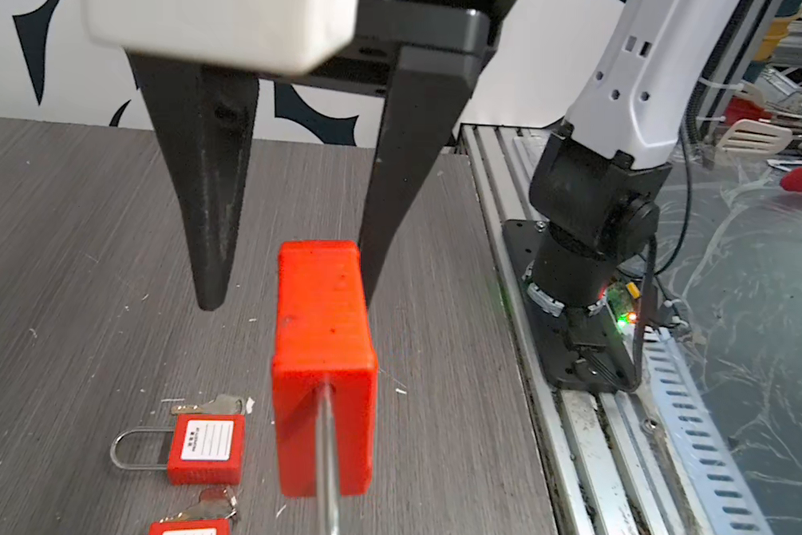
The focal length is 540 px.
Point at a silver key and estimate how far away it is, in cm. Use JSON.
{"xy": [227, 404], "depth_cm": 39.6}
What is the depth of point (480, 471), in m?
0.369
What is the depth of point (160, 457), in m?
0.361
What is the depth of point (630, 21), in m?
0.351
